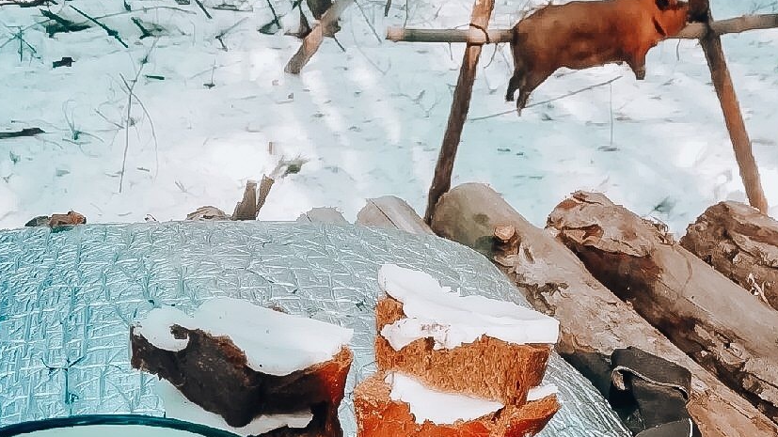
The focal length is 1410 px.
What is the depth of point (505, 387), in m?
0.554
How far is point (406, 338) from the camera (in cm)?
55.2
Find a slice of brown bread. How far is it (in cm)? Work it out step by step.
Pixel: (237, 379)
Edges: (132, 358), (342, 396)
Size in the image = √((342 - 132)² + (396 - 358)²) = 213 px
Real size ≈ 8.0 cm
Depth = focal length × real size / size in the image = 1410 × 8.0 / 213 = 53.0 cm
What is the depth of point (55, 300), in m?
0.645
